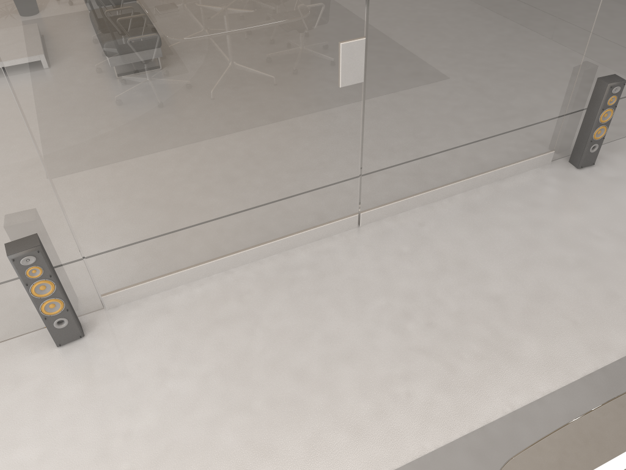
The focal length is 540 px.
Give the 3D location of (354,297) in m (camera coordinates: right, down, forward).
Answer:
(0.25, 0.37, 3.27)

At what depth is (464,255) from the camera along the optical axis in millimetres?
3511

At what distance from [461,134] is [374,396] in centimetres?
186

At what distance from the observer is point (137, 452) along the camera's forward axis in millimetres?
2571

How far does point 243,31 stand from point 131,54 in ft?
1.72

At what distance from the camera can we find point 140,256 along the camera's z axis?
3.11 meters

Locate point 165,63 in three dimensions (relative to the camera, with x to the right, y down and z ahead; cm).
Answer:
(-68, -79, 250)

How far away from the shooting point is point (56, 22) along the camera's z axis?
7.27 feet

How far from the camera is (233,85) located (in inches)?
107

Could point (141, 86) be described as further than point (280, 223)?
No

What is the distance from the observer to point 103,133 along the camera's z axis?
8.47 ft

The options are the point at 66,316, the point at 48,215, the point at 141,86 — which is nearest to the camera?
the point at 141,86

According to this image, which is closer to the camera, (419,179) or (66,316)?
(66,316)

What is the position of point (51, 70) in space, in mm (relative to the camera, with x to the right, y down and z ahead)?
(-1117, -701, 2317)

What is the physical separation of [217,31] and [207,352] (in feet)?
5.47

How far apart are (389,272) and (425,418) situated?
1005mm

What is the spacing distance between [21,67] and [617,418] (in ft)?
8.70

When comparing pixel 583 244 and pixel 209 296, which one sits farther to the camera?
pixel 583 244

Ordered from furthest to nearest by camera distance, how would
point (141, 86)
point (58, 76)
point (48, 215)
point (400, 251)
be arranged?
point (400, 251), point (48, 215), point (141, 86), point (58, 76)

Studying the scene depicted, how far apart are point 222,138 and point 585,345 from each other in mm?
2270

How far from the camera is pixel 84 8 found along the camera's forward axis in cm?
223

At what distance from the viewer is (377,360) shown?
9.60 feet

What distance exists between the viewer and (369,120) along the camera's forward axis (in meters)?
3.23
